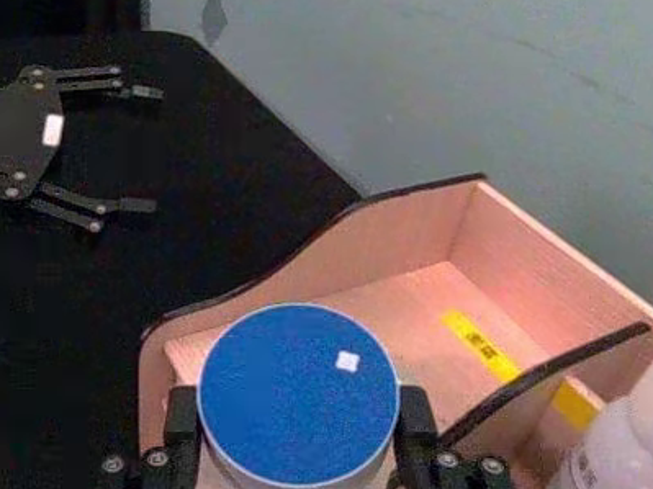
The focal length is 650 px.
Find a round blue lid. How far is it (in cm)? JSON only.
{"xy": [298, 386], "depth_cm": 14.9}
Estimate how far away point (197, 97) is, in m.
0.692
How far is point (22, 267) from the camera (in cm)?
44.0
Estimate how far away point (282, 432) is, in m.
0.144
